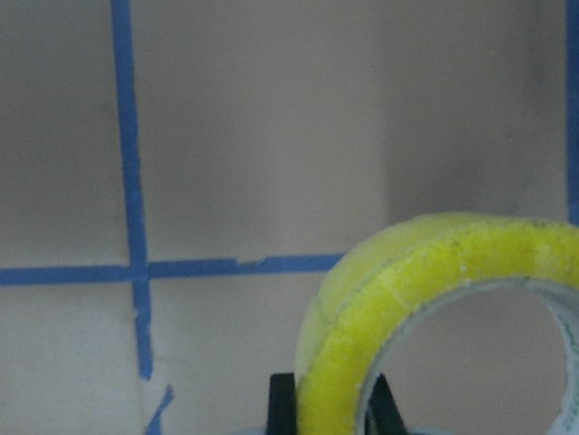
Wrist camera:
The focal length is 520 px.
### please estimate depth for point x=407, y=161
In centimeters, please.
27.3cm

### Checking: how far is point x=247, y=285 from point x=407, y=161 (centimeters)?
10.7cm

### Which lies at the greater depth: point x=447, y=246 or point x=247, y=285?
point x=247, y=285

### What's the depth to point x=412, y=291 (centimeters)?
13.0cm

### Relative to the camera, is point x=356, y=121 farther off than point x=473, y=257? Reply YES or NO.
YES

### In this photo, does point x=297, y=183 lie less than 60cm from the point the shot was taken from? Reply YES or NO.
YES

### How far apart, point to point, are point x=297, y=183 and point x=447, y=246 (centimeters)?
15.0cm

